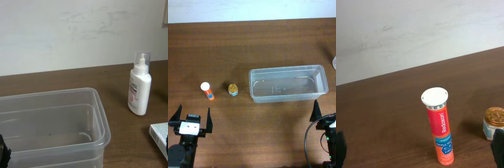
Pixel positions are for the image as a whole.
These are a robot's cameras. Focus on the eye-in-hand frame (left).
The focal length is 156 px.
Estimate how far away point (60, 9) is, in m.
0.523
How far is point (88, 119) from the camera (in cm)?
30.3
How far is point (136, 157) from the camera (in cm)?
26.9
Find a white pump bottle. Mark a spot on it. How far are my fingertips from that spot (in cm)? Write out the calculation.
Where the fingertips would meet: at (78, 142), depth ≈ 9.5 cm
White pump bottle: at (139, 87), depth ≈ 32.0 cm
Ahead = object depth − fingertip depth = 32.0 − 9.5 = 22.5 cm
Right of the fingertips ≈ 12.5 cm
Down from the fingertips ≈ -3.1 cm
Distance = √(ahead² + right² + down²) = √(22.5² + 12.5² + (-3.1)²) = 25.9 cm
